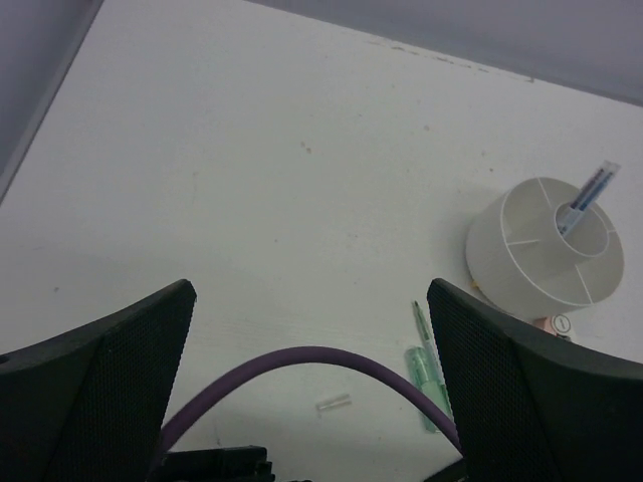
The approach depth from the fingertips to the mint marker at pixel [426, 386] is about 79 millimeters.
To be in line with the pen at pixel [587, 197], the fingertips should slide 269 millimeters to the right.
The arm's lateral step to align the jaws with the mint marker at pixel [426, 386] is 111 millimeters to the right.
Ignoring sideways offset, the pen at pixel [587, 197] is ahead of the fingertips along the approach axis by 211 millimeters.
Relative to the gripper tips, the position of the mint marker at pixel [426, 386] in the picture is lower.
